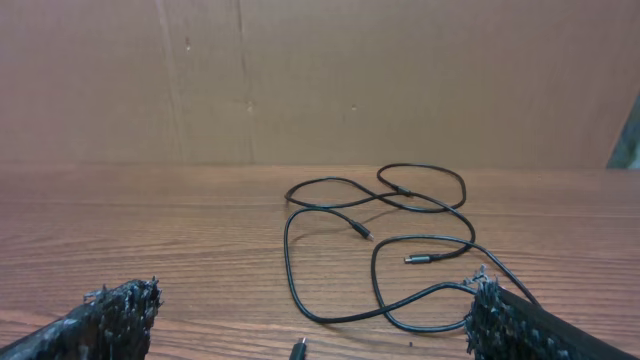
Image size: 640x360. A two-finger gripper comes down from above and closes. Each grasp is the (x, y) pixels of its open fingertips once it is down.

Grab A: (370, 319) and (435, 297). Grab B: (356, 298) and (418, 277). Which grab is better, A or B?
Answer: A

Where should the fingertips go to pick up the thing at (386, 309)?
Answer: [[400, 292], [408, 334]]

